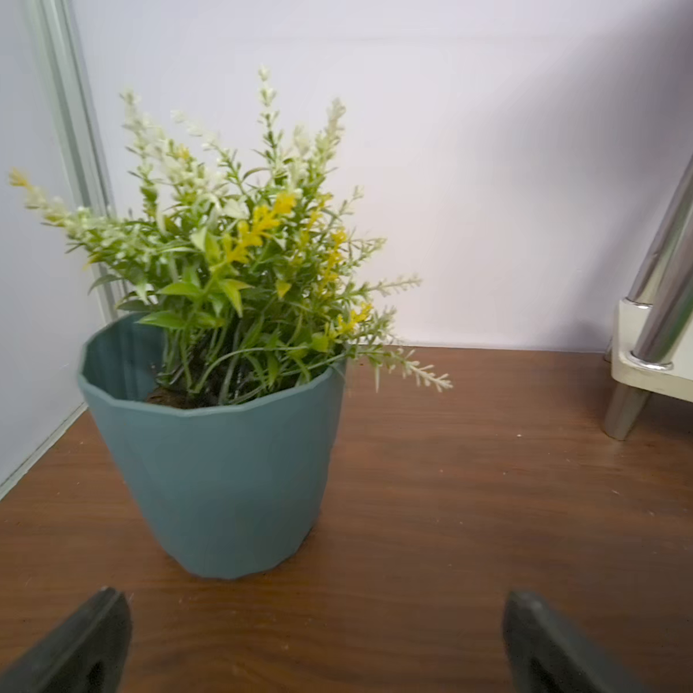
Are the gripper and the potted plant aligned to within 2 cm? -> no
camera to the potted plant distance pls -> about 16.9 cm
